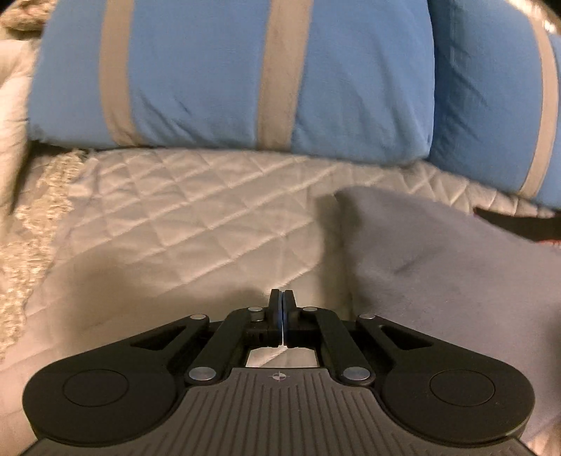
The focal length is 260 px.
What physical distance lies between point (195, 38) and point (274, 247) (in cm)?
25.0

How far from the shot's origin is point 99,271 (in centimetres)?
22.1

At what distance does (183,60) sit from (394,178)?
0.952ft

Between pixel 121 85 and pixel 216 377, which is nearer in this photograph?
pixel 216 377

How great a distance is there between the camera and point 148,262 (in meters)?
0.232

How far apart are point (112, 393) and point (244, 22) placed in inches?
12.45

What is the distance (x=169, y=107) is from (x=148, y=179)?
0.306 ft

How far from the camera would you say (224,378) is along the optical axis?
0.197 feet

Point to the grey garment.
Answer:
[438,263]

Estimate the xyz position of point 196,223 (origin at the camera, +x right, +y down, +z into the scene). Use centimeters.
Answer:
(-8.5, -1.1, 26.1)

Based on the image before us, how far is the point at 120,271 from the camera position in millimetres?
223

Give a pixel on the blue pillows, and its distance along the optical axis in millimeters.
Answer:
(281,77), 246 millimeters

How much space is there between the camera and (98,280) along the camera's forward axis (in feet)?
0.707

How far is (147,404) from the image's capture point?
0.151ft

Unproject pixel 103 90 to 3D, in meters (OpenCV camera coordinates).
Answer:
(-0.226, -0.186, 0.242)

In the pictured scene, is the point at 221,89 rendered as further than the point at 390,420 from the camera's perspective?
Yes

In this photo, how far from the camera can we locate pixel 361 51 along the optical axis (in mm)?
225

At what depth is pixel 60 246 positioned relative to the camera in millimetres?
235

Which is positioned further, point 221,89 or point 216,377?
point 221,89
